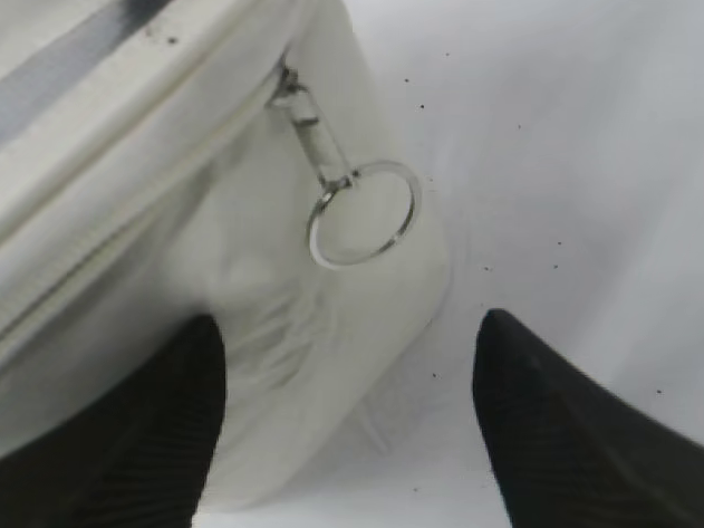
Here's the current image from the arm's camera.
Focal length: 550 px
The distance between the lens and the point at (160, 492) is nine centimetres.
The distance between the lens and the point at (576, 499) is seven centimetres.
The distance between the lens and the point at (225, 374) is twelve centimetres.
The distance between the lens and the point at (516, 442) is ten centimetres.
The distance between the lens and the point at (511, 512) is ten centimetres.
The distance between the lens and the point at (488, 320) is eleven centimetres.
